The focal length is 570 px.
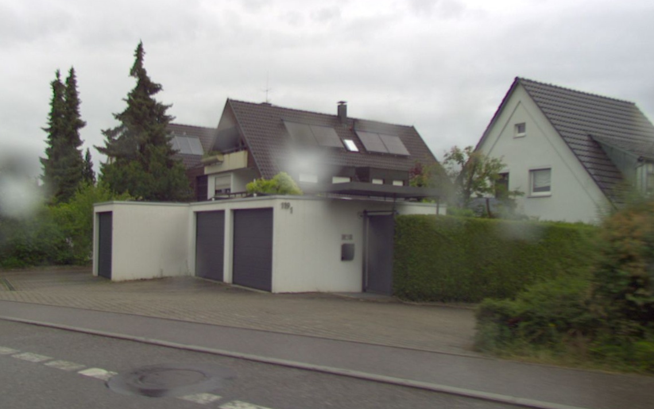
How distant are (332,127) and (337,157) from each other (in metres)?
2.99

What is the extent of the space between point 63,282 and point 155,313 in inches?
389

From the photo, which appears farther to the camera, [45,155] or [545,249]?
[45,155]

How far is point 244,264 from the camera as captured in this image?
15.9m

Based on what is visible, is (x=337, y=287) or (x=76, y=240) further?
(x=76, y=240)

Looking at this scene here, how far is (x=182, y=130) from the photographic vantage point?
45.1 m

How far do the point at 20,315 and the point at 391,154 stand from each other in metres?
34.2

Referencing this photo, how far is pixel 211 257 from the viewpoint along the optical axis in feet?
58.6

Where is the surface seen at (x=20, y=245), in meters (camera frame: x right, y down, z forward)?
(-12.37, 1.59, 21.62)

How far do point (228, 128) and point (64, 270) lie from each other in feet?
53.7

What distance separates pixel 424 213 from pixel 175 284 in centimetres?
758

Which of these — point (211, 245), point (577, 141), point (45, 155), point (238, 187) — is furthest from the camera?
point (45, 155)

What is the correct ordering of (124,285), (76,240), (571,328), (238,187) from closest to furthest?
(571,328), (124,285), (76,240), (238,187)

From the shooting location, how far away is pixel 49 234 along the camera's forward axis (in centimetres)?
2228

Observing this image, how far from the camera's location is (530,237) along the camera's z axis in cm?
1654

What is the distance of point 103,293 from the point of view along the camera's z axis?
13921mm

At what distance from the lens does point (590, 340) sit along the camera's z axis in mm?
6608

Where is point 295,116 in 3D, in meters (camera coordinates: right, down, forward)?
(-2.21, -5.78, 39.39)

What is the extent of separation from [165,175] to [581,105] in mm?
21955

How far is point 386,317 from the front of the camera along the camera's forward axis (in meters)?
10.6

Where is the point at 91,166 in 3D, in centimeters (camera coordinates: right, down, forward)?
(-1988, -323, 4628)

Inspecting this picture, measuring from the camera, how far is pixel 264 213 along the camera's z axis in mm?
15112

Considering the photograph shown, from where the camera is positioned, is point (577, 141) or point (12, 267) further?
point (577, 141)
